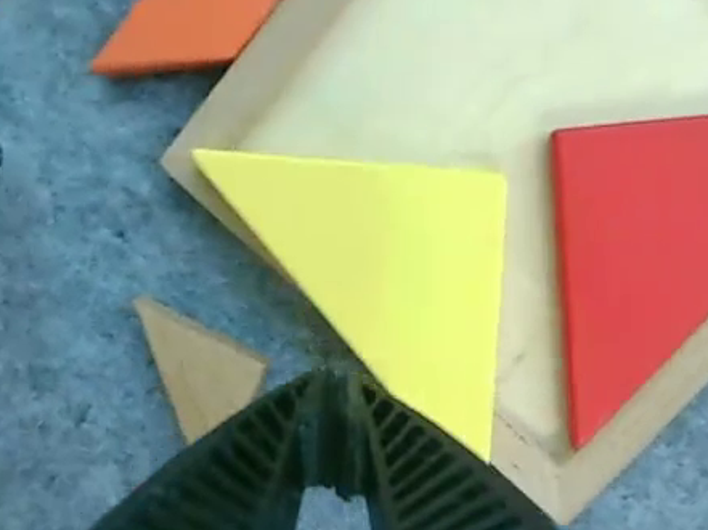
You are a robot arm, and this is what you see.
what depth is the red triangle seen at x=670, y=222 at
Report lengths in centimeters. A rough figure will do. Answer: 15 cm
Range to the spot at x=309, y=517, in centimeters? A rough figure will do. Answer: 17 cm
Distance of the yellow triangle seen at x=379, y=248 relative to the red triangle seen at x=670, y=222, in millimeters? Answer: 60 mm
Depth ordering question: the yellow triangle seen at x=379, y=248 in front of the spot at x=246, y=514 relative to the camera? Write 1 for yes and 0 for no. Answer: 0
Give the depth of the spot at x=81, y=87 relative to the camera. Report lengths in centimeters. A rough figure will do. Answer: 17 cm
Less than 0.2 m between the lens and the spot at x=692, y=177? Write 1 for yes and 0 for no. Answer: 1
